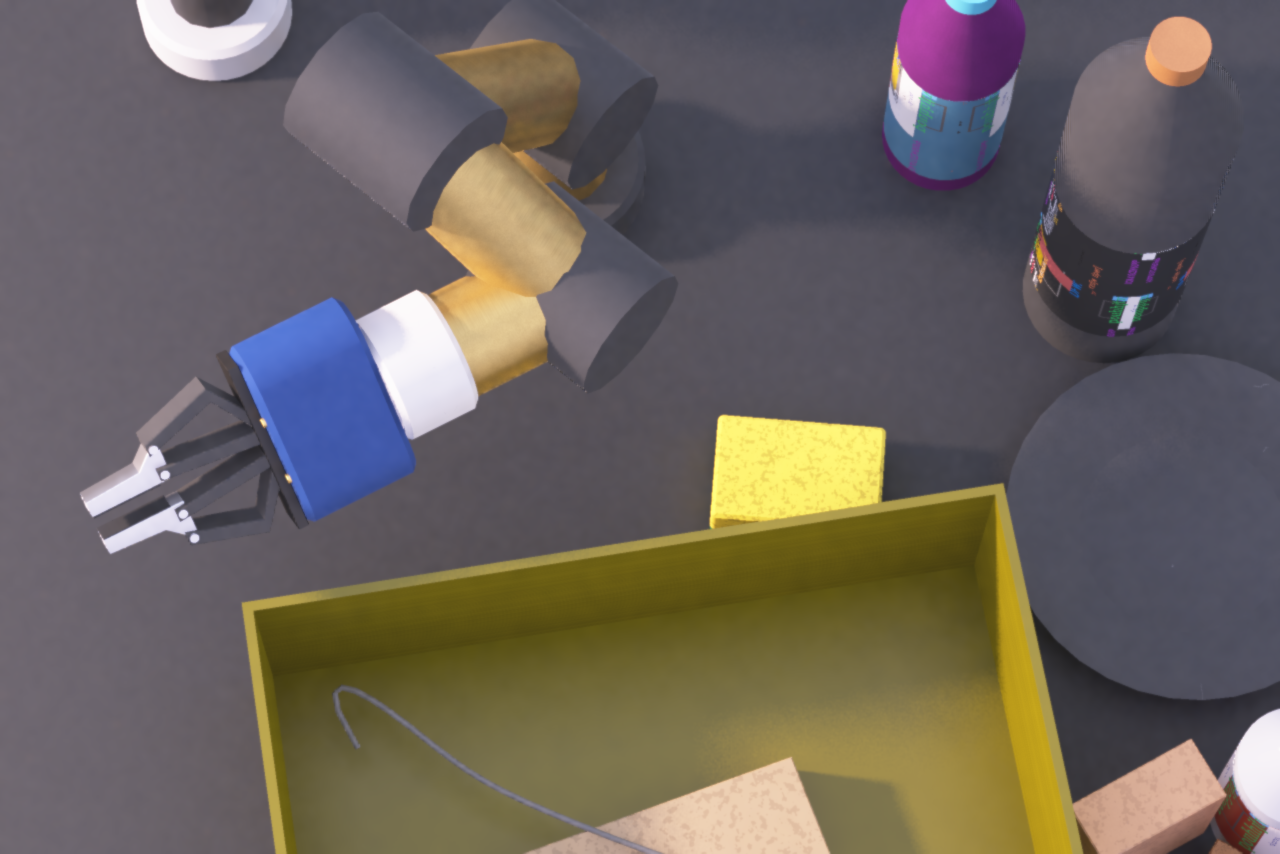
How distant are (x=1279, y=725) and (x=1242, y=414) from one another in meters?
0.231

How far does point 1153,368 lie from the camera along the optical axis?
2.025 metres

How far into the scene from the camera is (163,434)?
180.3 cm

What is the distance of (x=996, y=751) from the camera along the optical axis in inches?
77.26

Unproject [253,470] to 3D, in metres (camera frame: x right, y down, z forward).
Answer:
(-0.195, 0.022, 1.827)

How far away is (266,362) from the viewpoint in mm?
1802

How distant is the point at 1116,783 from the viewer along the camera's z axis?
1.877m

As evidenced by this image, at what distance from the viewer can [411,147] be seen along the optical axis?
175.3cm

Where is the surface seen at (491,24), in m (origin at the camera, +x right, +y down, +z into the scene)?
(-0.079, -0.215, 1.937)

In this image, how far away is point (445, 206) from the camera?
179.4cm

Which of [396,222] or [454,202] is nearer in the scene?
[454,202]

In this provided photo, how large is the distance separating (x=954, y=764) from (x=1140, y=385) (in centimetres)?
24.2

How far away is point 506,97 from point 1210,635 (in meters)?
0.493

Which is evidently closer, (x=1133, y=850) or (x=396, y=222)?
(x=1133, y=850)

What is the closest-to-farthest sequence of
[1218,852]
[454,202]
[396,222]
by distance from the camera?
[454,202], [1218,852], [396,222]

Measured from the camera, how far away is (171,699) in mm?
1972

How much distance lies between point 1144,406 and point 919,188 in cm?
18.4
